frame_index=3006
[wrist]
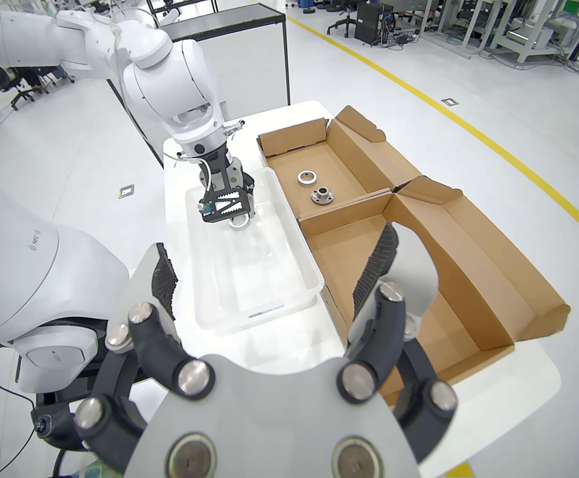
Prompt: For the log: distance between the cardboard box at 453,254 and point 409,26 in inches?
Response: 178.5

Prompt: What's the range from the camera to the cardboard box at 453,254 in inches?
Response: 14.5

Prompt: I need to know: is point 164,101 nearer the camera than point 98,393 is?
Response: No.

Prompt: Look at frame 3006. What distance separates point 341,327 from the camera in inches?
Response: 13.6

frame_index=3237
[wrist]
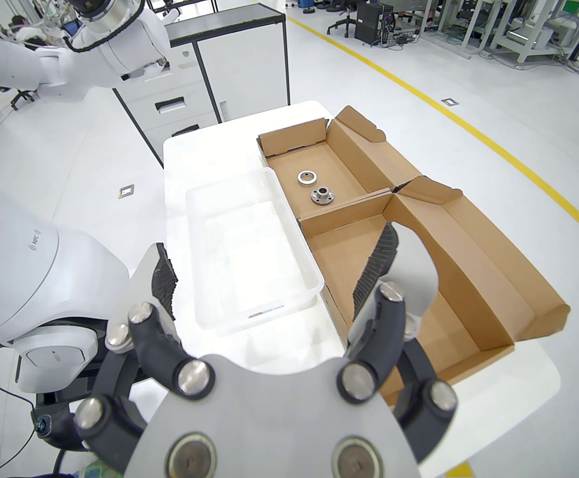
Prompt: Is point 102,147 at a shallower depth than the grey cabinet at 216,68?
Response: No.

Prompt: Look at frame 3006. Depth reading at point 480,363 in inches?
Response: 10.7

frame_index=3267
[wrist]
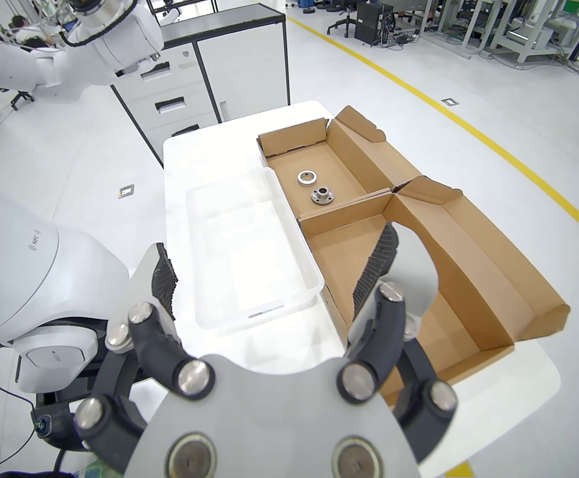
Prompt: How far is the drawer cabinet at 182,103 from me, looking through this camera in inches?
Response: 38.6

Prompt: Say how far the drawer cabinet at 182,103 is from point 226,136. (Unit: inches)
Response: 17.3

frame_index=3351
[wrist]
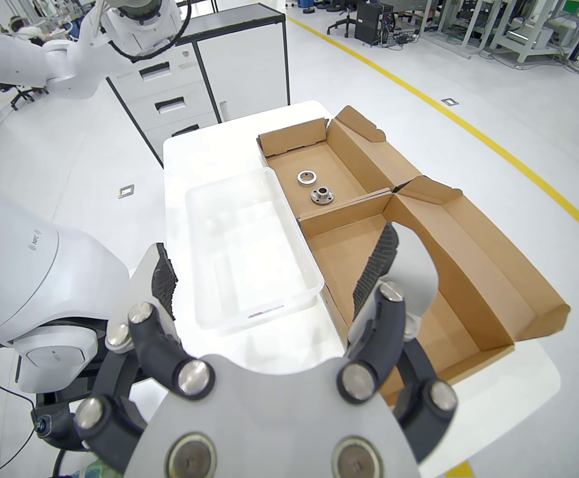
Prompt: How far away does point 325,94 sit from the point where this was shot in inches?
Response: 87.6

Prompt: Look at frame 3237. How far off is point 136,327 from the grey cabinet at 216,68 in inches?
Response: 44.2

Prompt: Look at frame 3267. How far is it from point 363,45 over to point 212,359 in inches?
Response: 158.6

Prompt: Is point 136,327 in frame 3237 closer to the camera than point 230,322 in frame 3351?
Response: Yes.

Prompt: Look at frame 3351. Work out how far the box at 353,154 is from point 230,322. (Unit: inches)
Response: 19.7

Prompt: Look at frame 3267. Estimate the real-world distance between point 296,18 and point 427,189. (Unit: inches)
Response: 211.0

